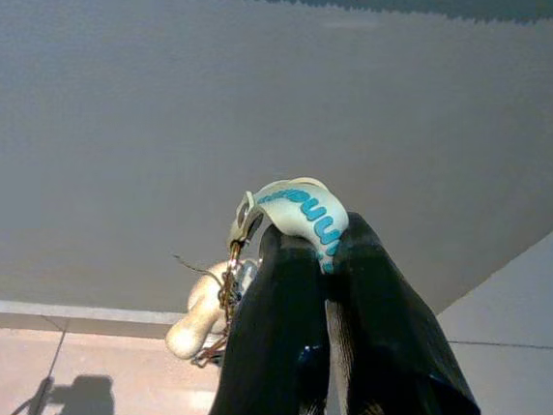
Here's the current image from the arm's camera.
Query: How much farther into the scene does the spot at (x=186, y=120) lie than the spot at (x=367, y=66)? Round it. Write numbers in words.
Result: Five centimetres.
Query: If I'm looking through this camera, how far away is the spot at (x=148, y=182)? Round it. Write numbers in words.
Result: Thirty-four centimetres.
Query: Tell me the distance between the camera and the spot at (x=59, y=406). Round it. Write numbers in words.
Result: Sixty-three centimetres.
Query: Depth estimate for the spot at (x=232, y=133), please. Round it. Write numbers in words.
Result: Twenty-nine centimetres.
